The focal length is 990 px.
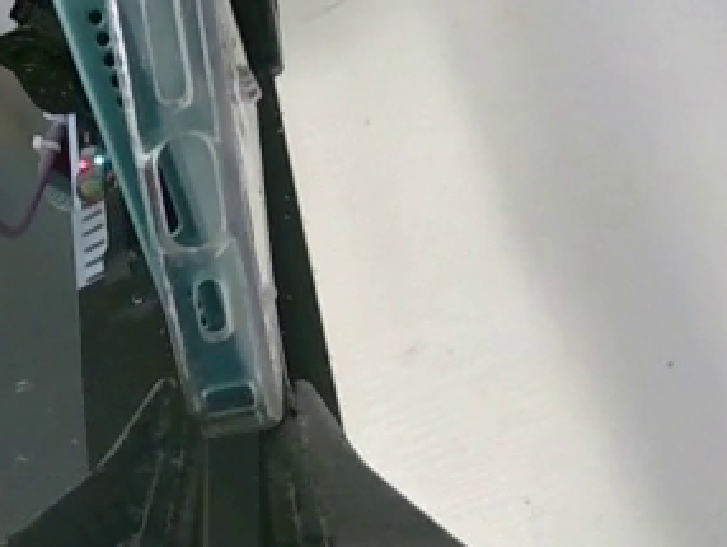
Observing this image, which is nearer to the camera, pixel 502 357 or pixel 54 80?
pixel 502 357

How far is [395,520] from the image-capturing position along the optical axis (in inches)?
3.61

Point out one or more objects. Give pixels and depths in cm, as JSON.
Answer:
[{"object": "cased phone", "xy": [171, 95], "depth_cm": 9.8}]

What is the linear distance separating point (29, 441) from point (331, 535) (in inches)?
21.02

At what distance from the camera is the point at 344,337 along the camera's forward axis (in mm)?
500

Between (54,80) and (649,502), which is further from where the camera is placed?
(54,80)

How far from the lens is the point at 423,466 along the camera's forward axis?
0.454 metres

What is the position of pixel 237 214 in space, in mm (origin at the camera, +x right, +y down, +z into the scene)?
(-14, -6, 106)

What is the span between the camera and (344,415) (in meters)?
0.484

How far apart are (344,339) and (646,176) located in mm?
161

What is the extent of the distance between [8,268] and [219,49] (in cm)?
57.9

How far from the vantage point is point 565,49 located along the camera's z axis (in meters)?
0.495

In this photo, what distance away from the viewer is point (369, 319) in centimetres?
49.6

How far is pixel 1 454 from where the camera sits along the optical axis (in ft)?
1.912

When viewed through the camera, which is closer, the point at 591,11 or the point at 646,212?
the point at 646,212

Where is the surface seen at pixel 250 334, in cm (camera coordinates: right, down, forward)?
(-1.3, 0.7, 11.3)

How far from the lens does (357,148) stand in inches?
21.16

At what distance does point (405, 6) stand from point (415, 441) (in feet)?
0.798
